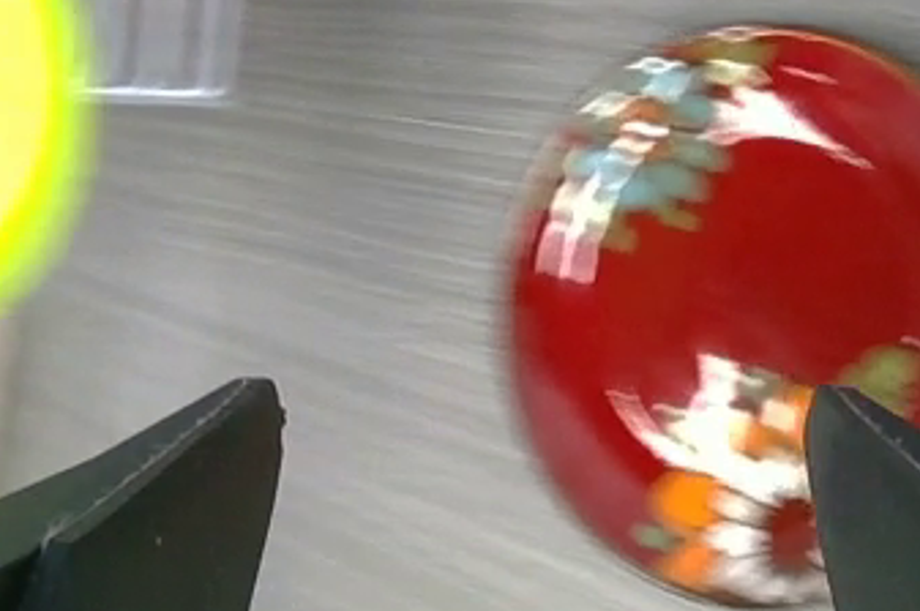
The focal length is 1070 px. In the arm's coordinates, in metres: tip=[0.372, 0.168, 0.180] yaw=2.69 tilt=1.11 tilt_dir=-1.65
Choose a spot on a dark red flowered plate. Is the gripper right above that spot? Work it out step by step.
Dark red flowered plate: at (768, 219)
Where the gripper would land: (911, 402)
Offset right in the image ~ -0.032 m
Offset up in the image ~ 0.049 m
Image right, in the arm's axes = (cos(yaw), sin(yaw)) = (cos(2.69), sin(2.69)) = (-0.900, 0.436)
Image up, in the arm's axes = (-sin(yaw), cos(yaw)) = (-0.436, -0.900)
Move = offset right * image right + offset up * image up = -0.032 * (-0.900, 0.436) + 0.049 * (-0.436, -0.900) = (0.007, -0.058) m
Goal = tip + move = (0.372, 0.168) + (0.007, -0.058) = (0.379, 0.110) m
Length of the move = sqrt(0.007**2 + (-0.058)**2) = 0.058 m
Lined up (within 0.02 m)? 0.058 >= 0.02, so no
